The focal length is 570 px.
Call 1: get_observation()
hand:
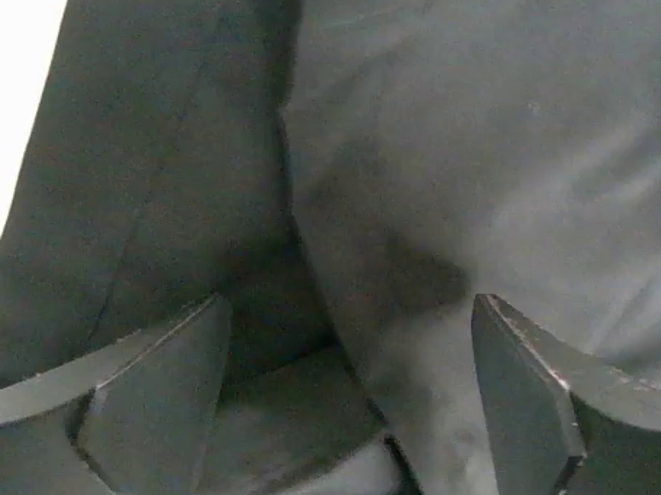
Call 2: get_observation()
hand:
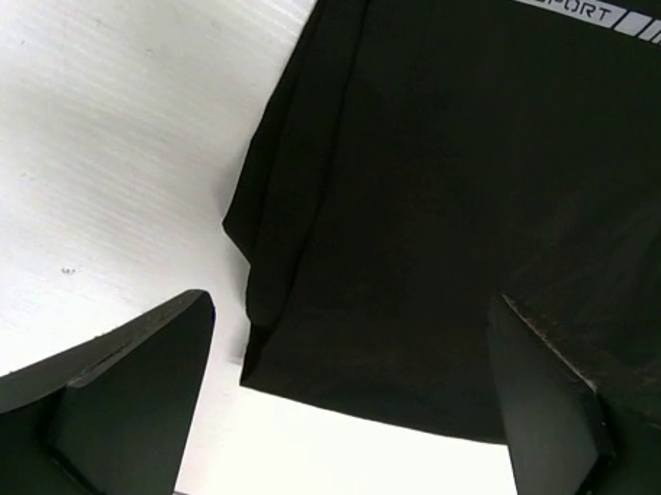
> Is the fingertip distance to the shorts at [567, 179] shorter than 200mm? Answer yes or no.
yes
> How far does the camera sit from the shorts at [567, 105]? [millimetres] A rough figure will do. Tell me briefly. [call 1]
It's about 149mm away.
